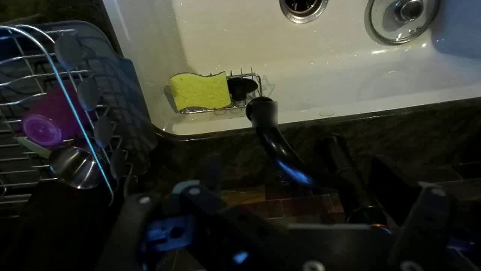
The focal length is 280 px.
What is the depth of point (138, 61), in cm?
49.7
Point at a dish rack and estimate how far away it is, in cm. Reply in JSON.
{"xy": [34, 72], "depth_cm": 45.6}
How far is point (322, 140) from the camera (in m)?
0.565
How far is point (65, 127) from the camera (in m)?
0.402
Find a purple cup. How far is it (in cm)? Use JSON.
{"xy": [50, 126], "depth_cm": 38.9}
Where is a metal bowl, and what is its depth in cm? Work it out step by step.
Pixel: (74, 166)
Opposite edges: (64, 146), (85, 188)
Apparent span = √((85 − 64)² + (188 − 146)²) = 47 px
Actual span ≈ 8.3 cm
Depth = focal length × actual span ÷ apparent span = 280 × 8.3 ÷ 47 = 49.4 cm
